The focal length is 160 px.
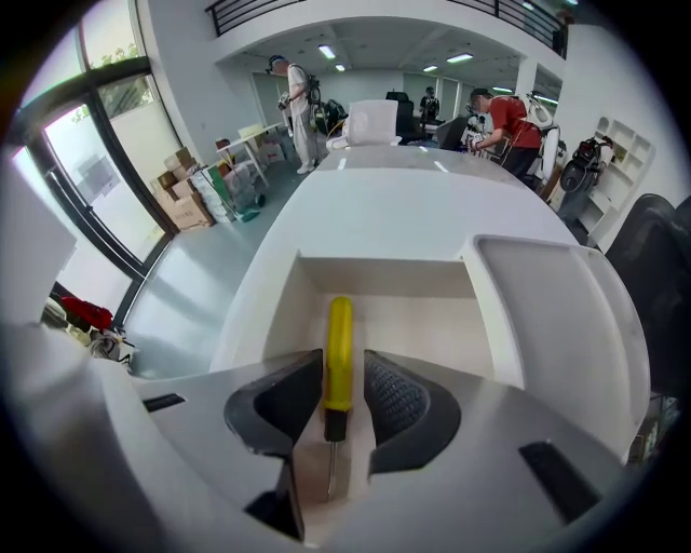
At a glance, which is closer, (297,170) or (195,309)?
(195,309)

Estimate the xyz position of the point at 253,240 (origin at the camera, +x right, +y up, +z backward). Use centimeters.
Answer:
(-87.4, 31.9, -140.2)

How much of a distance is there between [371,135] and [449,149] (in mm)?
837

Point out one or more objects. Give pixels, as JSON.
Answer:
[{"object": "screwdriver", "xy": [339, 349]}, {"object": "shallow white container", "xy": [378, 272]}]

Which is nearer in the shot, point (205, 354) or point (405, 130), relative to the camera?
point (205, 354)

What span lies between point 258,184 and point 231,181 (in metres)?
0.835

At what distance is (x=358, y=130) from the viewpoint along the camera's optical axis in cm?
121.6

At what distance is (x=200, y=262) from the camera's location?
52.04 inches

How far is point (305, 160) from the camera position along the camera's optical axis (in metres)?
2.084

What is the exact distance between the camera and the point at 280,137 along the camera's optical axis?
2.633 m

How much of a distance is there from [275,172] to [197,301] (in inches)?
93.83

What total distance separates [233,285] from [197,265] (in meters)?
0.679

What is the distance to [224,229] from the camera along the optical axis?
157.5 centimetres

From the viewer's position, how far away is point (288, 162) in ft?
8.670

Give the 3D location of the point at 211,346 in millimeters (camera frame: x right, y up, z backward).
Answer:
(-907, -483, -861)

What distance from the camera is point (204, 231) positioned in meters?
1.625

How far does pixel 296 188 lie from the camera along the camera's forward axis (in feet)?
6.292

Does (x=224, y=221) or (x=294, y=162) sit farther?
(x=294, y=162)
